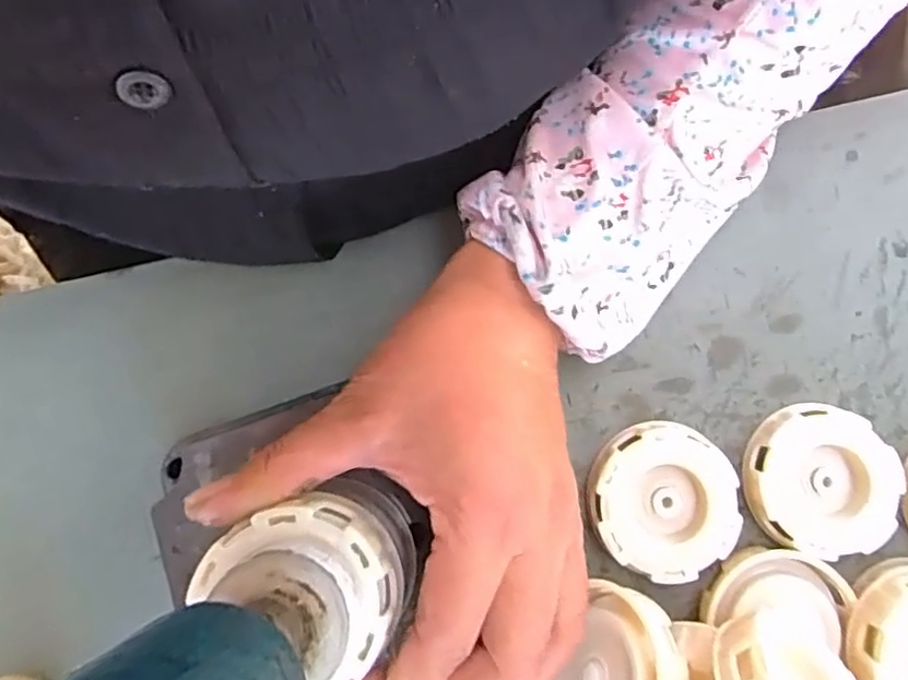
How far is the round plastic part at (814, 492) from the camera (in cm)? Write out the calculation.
Opposite edges: (742, 482), (905, 482)
Real size ≈ 6.9 cm
Apparent size = 905 − 742 = 163 px
Focal length ≈ 670 px
Depth = focal length × real size ÷ apparent size = 670 × 6.9 ÷ 163 = 28.4 cm
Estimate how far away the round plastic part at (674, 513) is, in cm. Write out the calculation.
Opposite edges: (664, 420), (664, 585)
Real size ≈ 6.9 cm
Apparent size = 585 − 420 = 165 px
Depth = focal length × real size ÷ apparent size = 670 × 6.9 ÷ 165 = 28.0 cm
